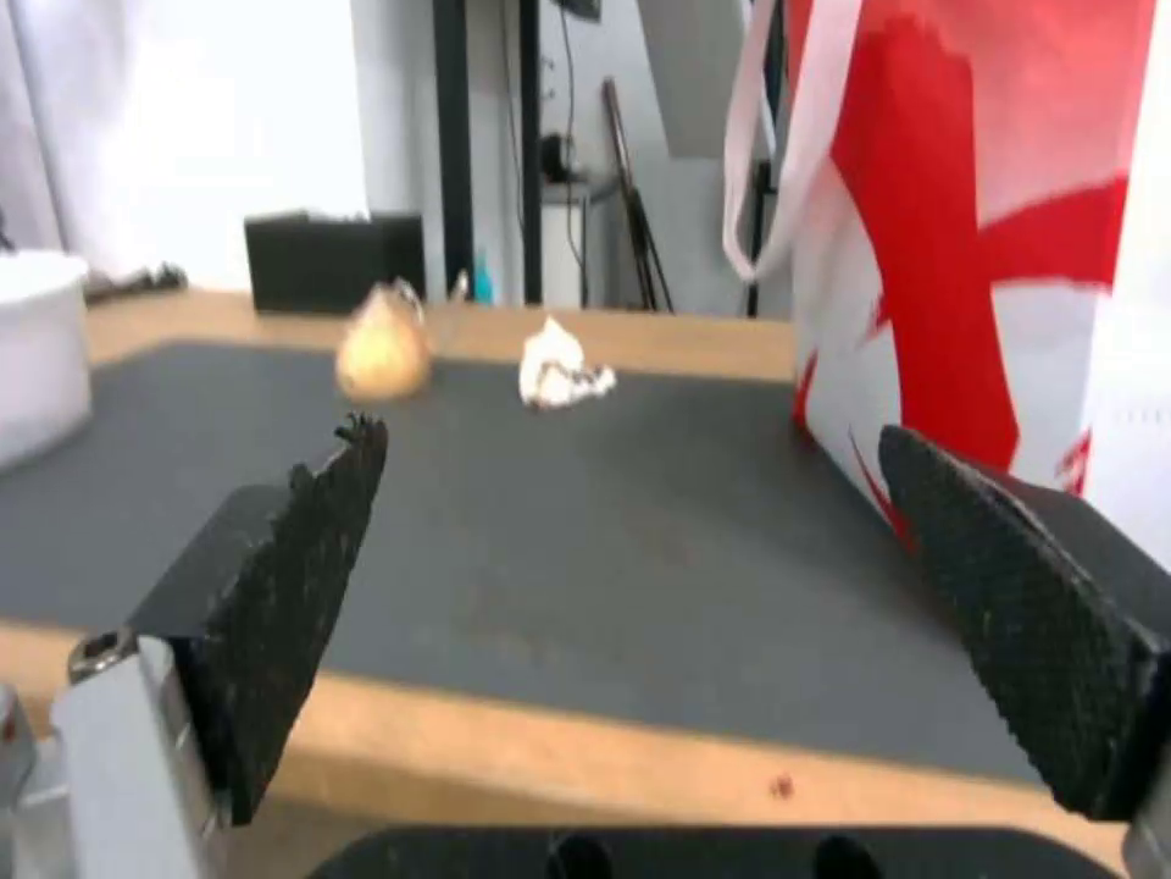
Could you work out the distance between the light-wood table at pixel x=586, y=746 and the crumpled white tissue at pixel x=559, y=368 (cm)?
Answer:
About 33.6 cm.
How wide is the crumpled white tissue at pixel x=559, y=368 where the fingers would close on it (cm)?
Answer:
About 7.3 cm.
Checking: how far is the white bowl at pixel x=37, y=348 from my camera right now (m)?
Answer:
About 0.419 m.
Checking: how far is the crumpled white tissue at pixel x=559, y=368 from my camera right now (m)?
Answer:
About 0.555 m.
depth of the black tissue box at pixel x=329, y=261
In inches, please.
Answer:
About 30.8 in.
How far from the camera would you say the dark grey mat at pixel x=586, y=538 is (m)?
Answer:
About 0.373 m.
